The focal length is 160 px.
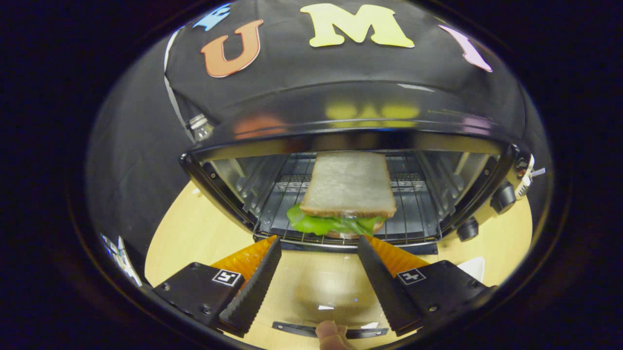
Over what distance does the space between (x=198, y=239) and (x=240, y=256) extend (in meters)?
0.281

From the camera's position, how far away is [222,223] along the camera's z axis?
28.8cm

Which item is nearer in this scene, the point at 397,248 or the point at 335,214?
the point at 397,248

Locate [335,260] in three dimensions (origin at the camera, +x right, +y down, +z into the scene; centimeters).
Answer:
(3.0, 12.9, 18.7)

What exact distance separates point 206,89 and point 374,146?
1.861 ft

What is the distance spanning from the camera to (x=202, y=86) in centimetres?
32.5

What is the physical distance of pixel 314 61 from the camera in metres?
0.361

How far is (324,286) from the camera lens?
158 mm

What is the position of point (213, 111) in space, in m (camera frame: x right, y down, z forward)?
(-0.357, -0.271, 0.420)

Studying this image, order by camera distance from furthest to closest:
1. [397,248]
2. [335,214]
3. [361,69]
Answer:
[361,69]
[335,214]
[397,248]

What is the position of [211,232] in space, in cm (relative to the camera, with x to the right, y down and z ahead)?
(-22.7, 13.6, 27.2)

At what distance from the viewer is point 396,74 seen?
32.8cm

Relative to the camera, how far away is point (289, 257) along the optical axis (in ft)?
0.664

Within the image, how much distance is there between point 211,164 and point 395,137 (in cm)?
16.4

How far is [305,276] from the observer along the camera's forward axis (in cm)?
17.4

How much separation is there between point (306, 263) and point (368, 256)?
0.386ft

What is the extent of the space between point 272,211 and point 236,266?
14.7 centimetres

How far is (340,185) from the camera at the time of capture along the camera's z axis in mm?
196

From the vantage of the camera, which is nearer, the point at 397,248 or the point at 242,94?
the point at 397,248

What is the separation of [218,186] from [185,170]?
44mm

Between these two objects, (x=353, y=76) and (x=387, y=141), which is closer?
(x=387, y=141)

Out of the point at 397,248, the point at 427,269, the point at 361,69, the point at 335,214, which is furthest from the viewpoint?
the point at 361,69

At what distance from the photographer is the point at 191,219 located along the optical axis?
1.039 feet
